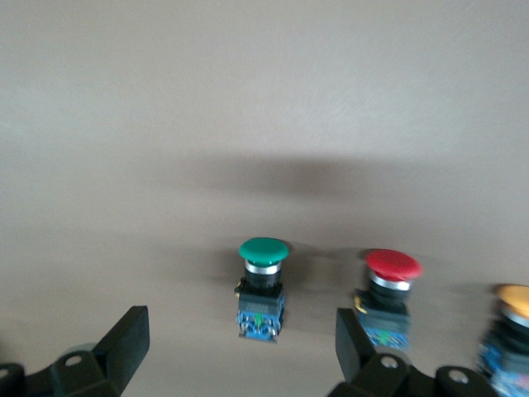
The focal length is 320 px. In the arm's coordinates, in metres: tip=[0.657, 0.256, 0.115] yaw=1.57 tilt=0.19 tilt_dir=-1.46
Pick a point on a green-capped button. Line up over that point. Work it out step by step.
Green-capped button: pixel (263, 284)
Where the gripper would land: (271, 264)
Offset right in the image ≈ -0.008 m
Offset up in the image ≈ -0.019 m
Image right, in the arm's axes = (cos(yaw), sin(yaw)) = (cos(1.57), sin(1.57)) = (0.001, 1.000)
Image up, in the arm's axes = (-sin(yaw), cos(yaw)) = (-1.000, 0.001)
Move = offset right × image right + offset up × image up = -0.008 × (0.001, 1.000) + (-0.019) × (-1.000, 0.001) = (0.019, -0.008) m
Goal = tip + move = (0.657, 0.256) + (0.019, -0.008) = (0.676, 0.248) m
Distance to move = √(0.019² + (-0.008)²) = 0.021 m
Already lined up (within 0.02 m)? 0.021 ≥ 0.02, so no
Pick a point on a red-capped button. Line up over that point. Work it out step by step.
Red-capped button: pixel (388, 294)
Where the gripper would land: (271, 264)
Offset right in the image ≈ 0.086 m
Offset up in the image ≈ -0.019 m
Image right, in the arm's axes = (cos(yaw), sin(yaw)) = (cos(1.57), sin(1.57)) = (0.001, 1.000)
Image up, in the arm's axes = (-sin(yaw), cos(yaw)) = (-1.000, 0.001)
Move = offset right × image right + offset up × image up = 0.086 × (0.001, 1.000) + (-0.019) × (-1.000, 0.001) = (0.019, 0.086) m
Goal = tip + move = (0.657, 0.256) + (0.019, 0.086) = (0.676, 0.342) m
Distance to move = √(0.019² + 0.086²) = 0.088 m
Already lined up (within 0.02 m)? 0.088 ≥ 0.02, so no
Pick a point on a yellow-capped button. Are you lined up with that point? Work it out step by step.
Yellow-capped button: pixel (508, 330)
Where the gripper would land: (271, 264)
Offset right in the image ≈ 0.175 m
Offset up in the image ≈ -0.048 m
Image right, in the arm's axes = (cos(yaw), sin(yaw)) = (cos(1.57), sin(1.57)) = (0.001, 1.000)
Image up, in the arm's axes = (-sin(yaw), cos(yaw)) = (-1.000, 0.001)
Move = offset right × image right + offset up × image up = 0.175 × (0.001, 1.000) + (-0.048) × (-1.000, 0.001) = (0.048, 0.175) m
Goal = tip + move = (0.657, 0.256) + (0.048, 0.175) = (0.705, 0.431) m
Distance to move = √(0.048² + 0.175²) = 0.181 m
Lined up (within 0.02 m)? 0.181 ≥ 0.02, so no
